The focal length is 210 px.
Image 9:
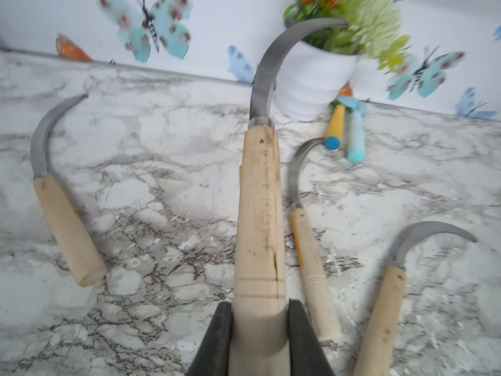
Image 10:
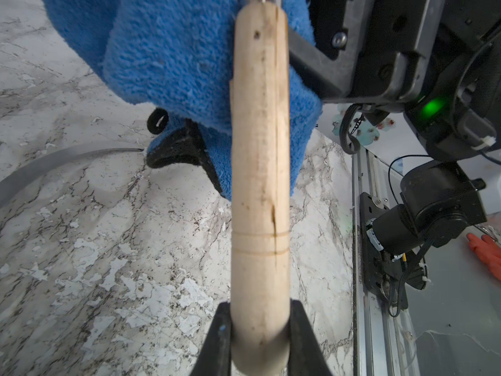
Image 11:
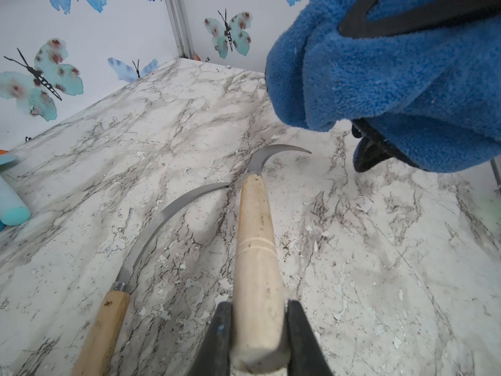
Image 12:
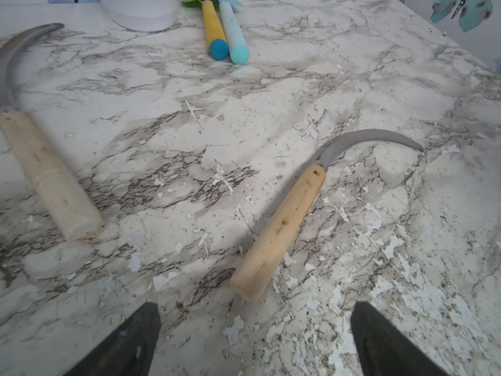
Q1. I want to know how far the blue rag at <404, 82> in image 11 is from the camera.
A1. 11.1 centimeters.

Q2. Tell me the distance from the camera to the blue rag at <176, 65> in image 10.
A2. About 7.7 centimeters.

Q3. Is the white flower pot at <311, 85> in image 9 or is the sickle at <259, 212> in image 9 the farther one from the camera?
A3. That would be the white flower pot.

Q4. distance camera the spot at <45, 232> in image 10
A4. 17.9 centimeters.

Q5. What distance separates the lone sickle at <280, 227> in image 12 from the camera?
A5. Looks like 15.7 centimeters.

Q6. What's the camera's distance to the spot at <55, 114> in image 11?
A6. It's roughly 42.9 centimeters from the lens.

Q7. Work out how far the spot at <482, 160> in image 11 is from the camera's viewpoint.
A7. 13.0 centimeters, roughly.

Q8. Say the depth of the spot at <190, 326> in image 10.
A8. Roughly 18.4 centimeters.

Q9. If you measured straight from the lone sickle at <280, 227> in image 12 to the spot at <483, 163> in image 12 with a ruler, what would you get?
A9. It's about 30.0 centimeters.

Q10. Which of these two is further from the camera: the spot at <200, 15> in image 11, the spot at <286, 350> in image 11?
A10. Probably the spot at <200, 15> in image 11.

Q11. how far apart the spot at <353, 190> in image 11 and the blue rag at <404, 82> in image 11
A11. They're about 18.6 centimeters apart.

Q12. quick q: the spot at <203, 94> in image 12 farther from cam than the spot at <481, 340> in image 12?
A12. Yes

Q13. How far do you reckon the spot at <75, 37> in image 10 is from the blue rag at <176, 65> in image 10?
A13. It comes to 6.5 centimeters.

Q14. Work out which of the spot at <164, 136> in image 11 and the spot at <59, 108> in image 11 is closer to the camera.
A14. The spot at <164, 136> in image 11, I think.

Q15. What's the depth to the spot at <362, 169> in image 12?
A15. I'd estimate 22.9 centimeters.

